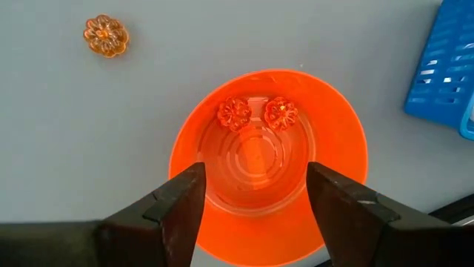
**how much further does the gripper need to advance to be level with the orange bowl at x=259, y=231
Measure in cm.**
about 3.8 centimetres

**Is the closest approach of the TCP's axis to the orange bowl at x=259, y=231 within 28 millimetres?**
no

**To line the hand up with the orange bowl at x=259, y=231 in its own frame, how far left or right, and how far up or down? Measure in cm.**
right: 0.7 centimetres, down: 6.8 centimetres

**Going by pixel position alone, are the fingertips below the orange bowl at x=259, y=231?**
no

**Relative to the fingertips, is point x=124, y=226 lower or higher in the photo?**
lower

